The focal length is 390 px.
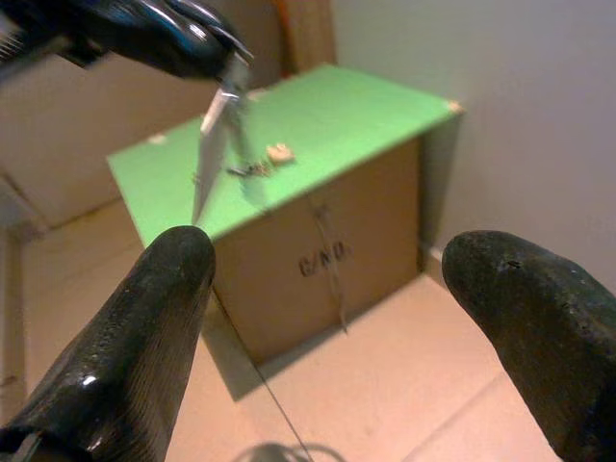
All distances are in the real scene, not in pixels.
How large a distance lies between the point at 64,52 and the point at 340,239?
0.650 metres

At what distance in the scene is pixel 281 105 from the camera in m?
0.874

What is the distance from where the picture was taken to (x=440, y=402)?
0.816m

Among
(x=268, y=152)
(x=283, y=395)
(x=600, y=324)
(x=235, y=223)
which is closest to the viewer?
(x=600, y=324)

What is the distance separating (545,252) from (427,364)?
0.874 meters

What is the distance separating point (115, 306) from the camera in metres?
0.066

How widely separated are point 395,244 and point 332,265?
164mm

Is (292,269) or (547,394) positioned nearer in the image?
(547,394)

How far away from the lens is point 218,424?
859mm

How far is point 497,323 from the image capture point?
8.4 centimetres

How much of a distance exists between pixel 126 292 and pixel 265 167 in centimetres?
62.9

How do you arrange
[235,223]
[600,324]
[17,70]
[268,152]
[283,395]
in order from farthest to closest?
[283,395] > [268,152] > [235,223] > [17,70] > [600,324]

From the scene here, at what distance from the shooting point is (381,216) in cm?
80.7

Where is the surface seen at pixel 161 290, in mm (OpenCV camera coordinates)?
(-27, 11, 72)

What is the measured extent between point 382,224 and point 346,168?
0.217m

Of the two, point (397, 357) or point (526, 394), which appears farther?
point (397, 357)

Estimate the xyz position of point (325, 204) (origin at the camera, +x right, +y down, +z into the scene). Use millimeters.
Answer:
(32, -42, 695)

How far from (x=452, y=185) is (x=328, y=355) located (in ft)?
1.581

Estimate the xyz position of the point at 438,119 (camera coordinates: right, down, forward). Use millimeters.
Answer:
(243, -202, 725)

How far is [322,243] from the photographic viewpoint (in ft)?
2.527

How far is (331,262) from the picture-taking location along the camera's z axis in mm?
818

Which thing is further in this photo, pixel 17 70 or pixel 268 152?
pixel 268 152

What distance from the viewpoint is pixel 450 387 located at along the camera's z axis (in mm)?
833
